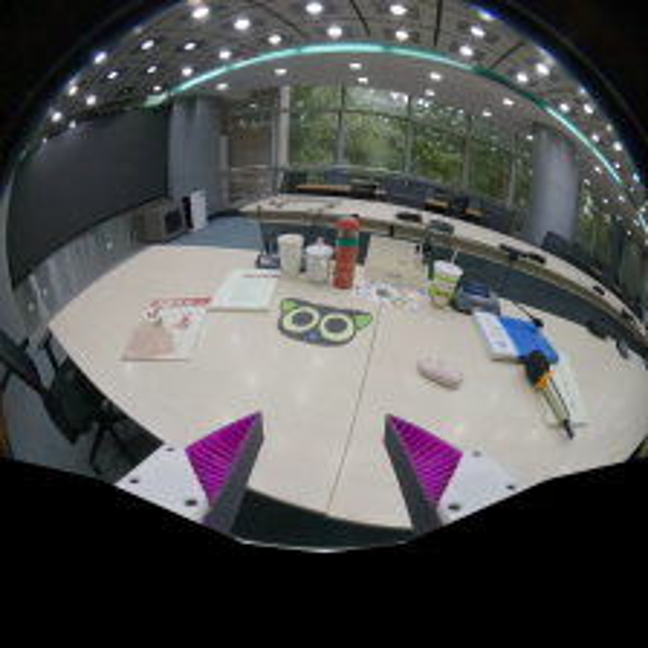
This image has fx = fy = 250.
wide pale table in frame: True.
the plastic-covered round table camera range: Can't see any plastic-covered round table.
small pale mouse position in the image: (441, 371)
